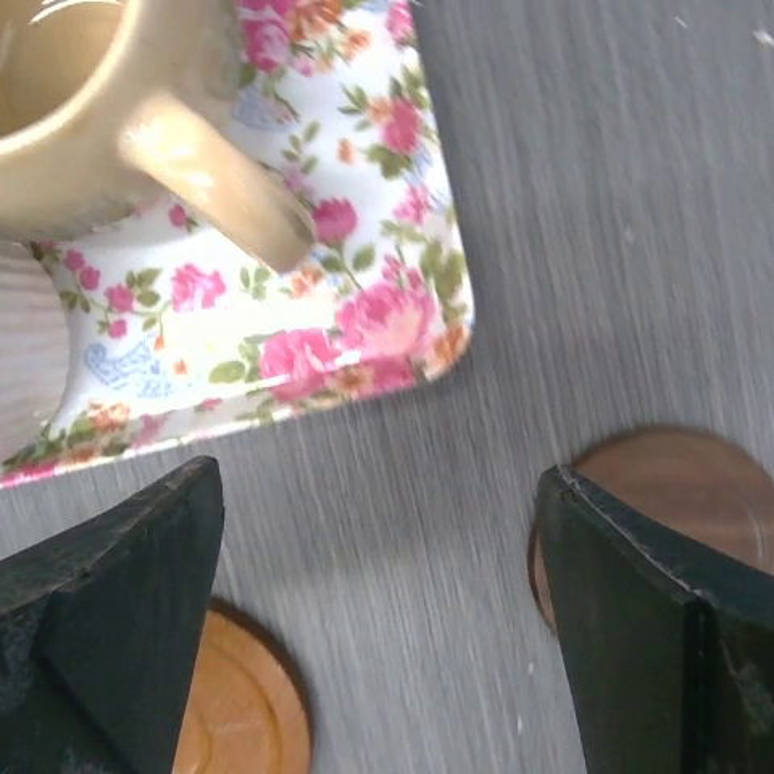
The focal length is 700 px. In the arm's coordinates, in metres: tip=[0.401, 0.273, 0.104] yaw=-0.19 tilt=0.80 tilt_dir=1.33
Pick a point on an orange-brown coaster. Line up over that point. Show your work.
Orange-brown coaster: pixel (245, 724)
Going straight down, the gripper lands at: (366, 430)
Error right in the picture ≈ -0.042 m
Error up in the picture ≈ -0.101 m
Picture right, in the arm's axes = (cos(yaw), sin(yaw)) = (cos(-0.19), sin(-0.19)) = (0.982, -0.189)
Picture up, in the arm's axes = (-sin(yaw), cos(yaw)) = (0.189, 0.982)
Move = error right * picture right + error up * picture up = -0.042 * (0.982, -0.189) + (-0.101) * (0.189, 0.982) = (-0.060, -0.091) m
Goal = tip + move = (0.401, 0.273) + (-0.060, -0.091) = (0.341, 0.182) m
Distance to move = sqrt((-0.060)^2 + (-0.091)^2) = 0.109 m
Lined up before moving (within 0.02 m)? 0.109 >= 0.02, so no
